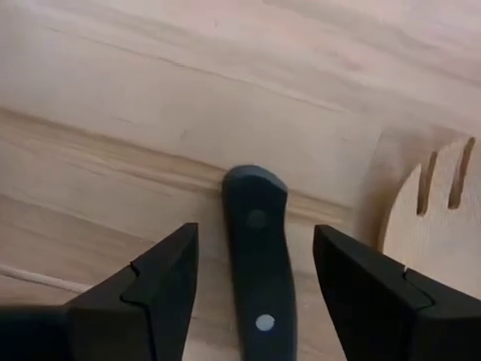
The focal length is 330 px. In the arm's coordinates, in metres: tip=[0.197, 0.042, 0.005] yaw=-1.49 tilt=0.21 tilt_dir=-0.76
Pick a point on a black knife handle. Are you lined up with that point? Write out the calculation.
Black knife handle: at (257, 255)
Where the gripper would land: (250, 234)
Gap right in the picture: about 0.002 m
Gap up in the picture: about -0.008 m
Picture right, in the arm's axes = (cos(yaw), sin(yaw)) = (cos(-1.49), sin(-1.49)) = (0.081, -0.997)
Picture up, in the arm's axes = (-sin(yaw), cos(yaw)) = (0.997, 0.081)
Move = gap right * picture right + gap up * picture up = 0.002 * (0.081, -0.997) + (-0.008) * (0.997, 0.081) = (-0.008, -0.003) m
Target = tip + move = (0.197, 0.042) + (-0.008, -0.003) = (0.189, 0.039) m
Distance to move = sqrt((-0.008)^2 + (-0.003)^2) = 0.009 m
Lined up (within 0.02 m)? 0.009 < 0.02, so yes
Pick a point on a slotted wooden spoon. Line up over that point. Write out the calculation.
Slotted wooden spoon: at (458, 217)
Where the gripper would land: (250, 234)
Gap right in the picture: about 0.083 m
Gap up in the picture: about 0.001 m
Picture right, in the arm's axes = (cos(yaw), sin(yaw)) = (cos(-1.49), sin(-1.49)) = (0.081, -0.997)
Picture up, in the arm's axes = (-sin(yaw), cos(yaw)) = (0.997, 0.081)
Move = gap right * picture right + gap up * picture up = 0.083 * (0.081, -0.997) + 0.001 * (0.997, 0.081) = (0.008, -0.083) m
Target = tip + move = (0.197, 0.042) + (0.008, -0.083) = (0.205, -0.041) m
Distance to move = sqrt(0.008^2 + (-0.083)^2) = 0.083 m
Lined up already (within 0.02 m)? 0.083 >= 0.02, so no
